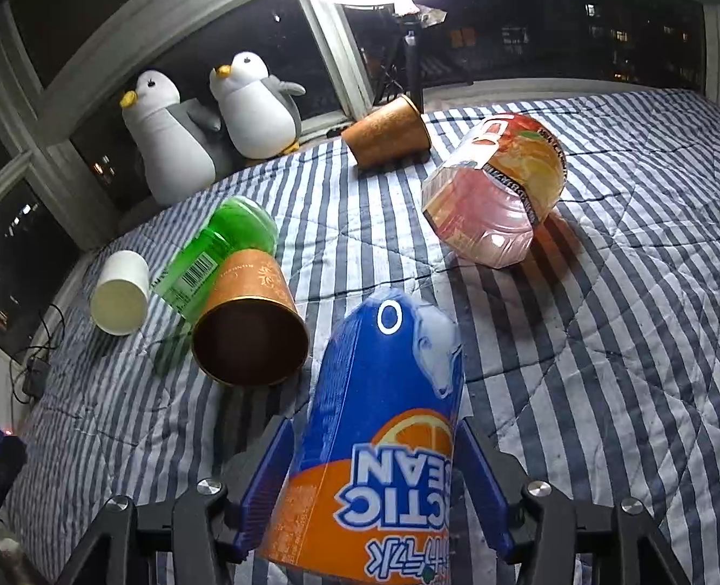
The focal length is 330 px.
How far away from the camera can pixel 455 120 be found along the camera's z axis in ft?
1.375

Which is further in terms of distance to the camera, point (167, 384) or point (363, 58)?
point (363, 58)

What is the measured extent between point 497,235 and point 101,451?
394 mm

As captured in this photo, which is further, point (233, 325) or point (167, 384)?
point (167, 384)

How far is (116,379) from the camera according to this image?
28.7 centimetres

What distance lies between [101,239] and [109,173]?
0.601 ft

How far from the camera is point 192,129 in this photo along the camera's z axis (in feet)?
1.639

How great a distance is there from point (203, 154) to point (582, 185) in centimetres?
58.2

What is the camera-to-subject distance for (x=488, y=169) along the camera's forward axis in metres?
0.173

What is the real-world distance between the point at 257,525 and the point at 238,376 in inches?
6.17

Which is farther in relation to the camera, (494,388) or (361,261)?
(361,261)

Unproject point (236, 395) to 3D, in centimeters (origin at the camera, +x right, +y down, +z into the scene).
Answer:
(-9.0, 7.2, 22.1)

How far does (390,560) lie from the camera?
0.203 ft

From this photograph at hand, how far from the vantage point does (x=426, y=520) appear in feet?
0.236

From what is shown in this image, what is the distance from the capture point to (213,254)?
0.271 meters

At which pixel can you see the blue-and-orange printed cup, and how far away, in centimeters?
[380, 437], 8.4 centimeters

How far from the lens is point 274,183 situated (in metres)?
0.447

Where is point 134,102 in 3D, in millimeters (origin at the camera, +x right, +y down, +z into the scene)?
(-398, -353, 419)
